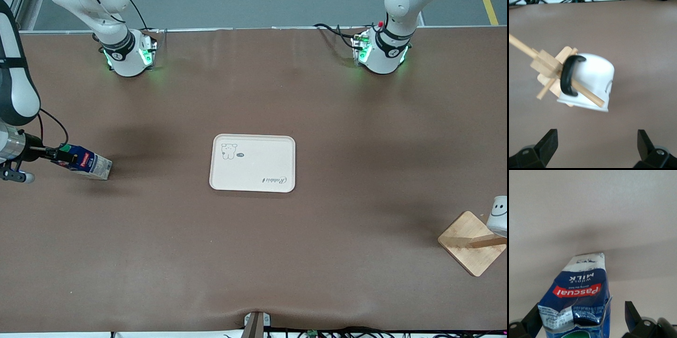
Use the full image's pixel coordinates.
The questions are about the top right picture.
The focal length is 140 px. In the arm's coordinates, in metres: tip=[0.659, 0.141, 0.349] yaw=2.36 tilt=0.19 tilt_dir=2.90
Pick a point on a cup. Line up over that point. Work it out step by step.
Cup: pixel (593, 82)
Where the gripper would land: (588, 103)
Offset right in the image ≈ -0.001 m
Offset up in the image ≈ 0.068 m
Image right, in the arm's axes = (cos(yaw), sin(yaw)) = (cos(2.36), sin(2.36)) = (-0.710, 0.704)
Image up, in the arm's axes = (-sin(yaw), cos(yaw)) = (-0.704, -0.710)
Move = offset right * image right + offset up * image up = -0.001 * (-0.710, 0.704) + 0.068 * (-0.704, -0.710) = (-0.047, -0.049) m
Goal = tip + move = (0.659, 0.141) + (-0.047, -0.049) = (0.612, 0.092) m
Length of the move = sqrt((-0.047)^2 + (-0.049)^2) = 0.068 m
Lined up to begin with (within 0.02 m)? 0.068 >= 0.02, so no
